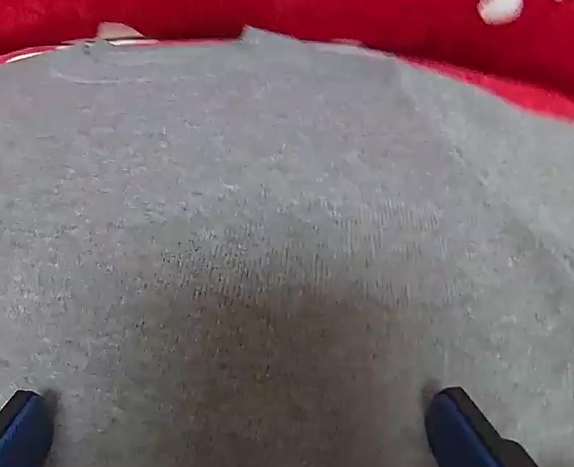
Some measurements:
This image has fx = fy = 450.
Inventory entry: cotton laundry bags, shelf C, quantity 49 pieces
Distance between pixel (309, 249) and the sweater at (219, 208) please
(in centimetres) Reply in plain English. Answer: Roughly 3.8 cm.
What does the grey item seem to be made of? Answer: It seems to be made of soft knitted fabric.
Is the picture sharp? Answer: No, it looks rather soft and blurry.
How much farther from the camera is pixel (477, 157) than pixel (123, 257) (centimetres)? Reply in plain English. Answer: My estimate is 5.3 cm.
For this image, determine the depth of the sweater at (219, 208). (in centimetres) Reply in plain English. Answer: Depth: 16.5 cm.
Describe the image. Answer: A grey piece of fabric, possibly a garment, lies over a bright red surface, with two dark blue gripper tips at the lower corners.
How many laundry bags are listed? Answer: 49 pieces
